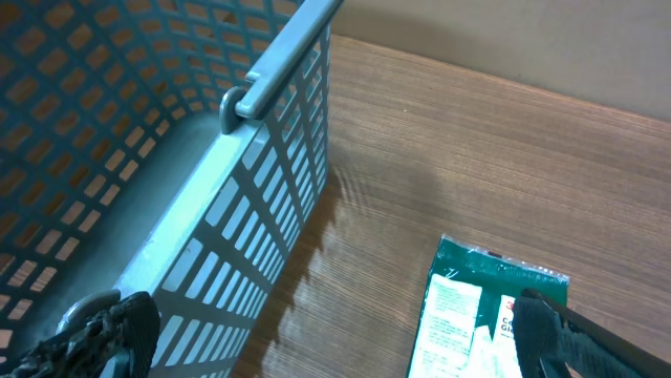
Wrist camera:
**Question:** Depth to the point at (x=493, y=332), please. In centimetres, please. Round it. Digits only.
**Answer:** 33

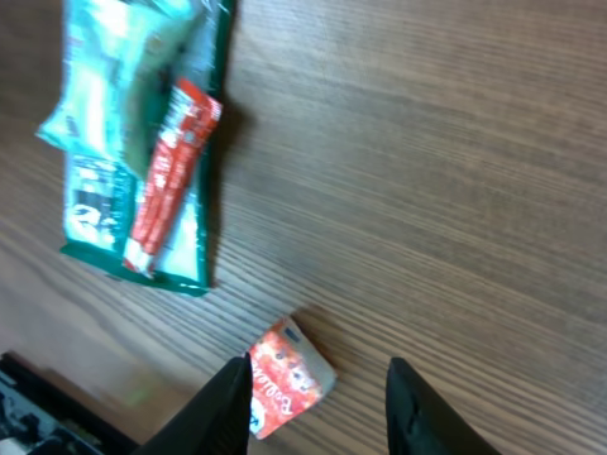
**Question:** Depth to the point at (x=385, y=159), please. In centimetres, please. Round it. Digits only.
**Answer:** 23

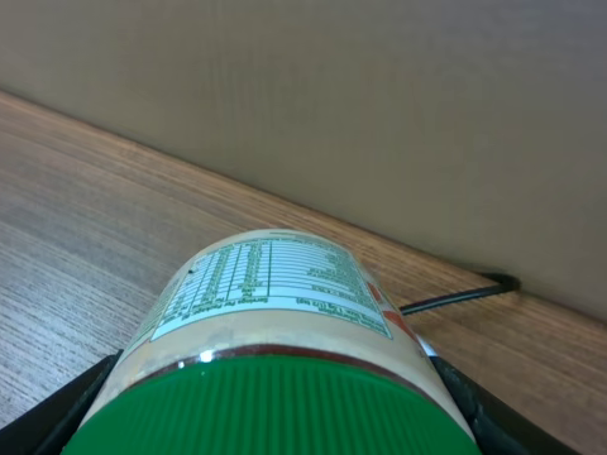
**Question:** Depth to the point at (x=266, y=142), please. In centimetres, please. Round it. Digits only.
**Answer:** 25

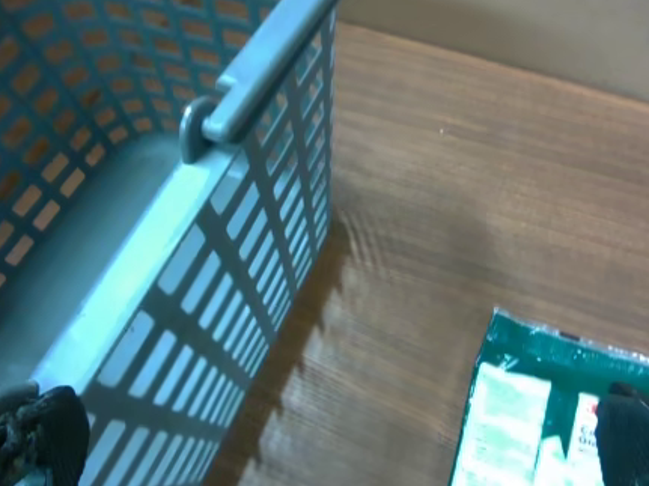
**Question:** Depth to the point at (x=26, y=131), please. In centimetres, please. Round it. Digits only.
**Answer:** 39

